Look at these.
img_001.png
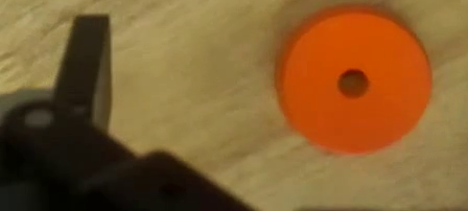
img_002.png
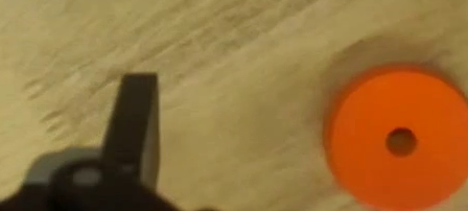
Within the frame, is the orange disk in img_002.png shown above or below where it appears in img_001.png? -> Below.
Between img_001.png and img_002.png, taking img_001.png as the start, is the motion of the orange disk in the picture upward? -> No.
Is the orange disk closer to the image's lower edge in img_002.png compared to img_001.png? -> Yes.
